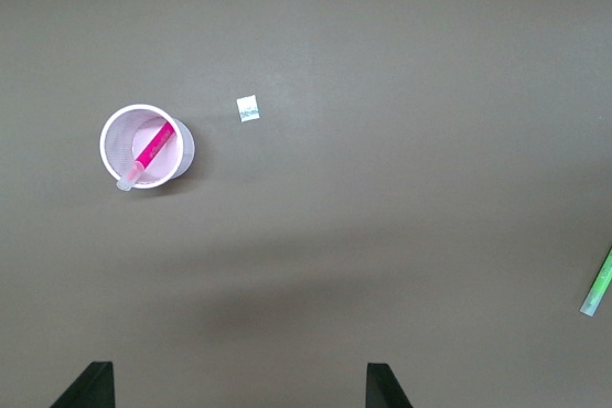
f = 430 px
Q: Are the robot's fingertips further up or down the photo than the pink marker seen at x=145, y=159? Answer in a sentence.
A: In the photo, the robot's fingertips appear further down.
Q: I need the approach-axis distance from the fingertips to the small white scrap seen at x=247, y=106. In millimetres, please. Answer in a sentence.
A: The approach depth from the fingertips to the small white scrap seen at x=247, y=106 is about 392 mm.
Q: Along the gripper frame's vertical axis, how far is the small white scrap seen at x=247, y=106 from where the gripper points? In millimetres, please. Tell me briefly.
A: The gripper should go 161 mm up.
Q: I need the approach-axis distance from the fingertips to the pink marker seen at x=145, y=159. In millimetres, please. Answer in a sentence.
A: The approach depth from the fingertips to the pink marker seen at x=145, y=159 is about 311 mm.
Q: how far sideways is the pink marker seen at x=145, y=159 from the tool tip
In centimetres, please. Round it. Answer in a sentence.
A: The left-right offset of the pink marker seen at x=145, y=159 with respect to the end effector is 13 cm left.
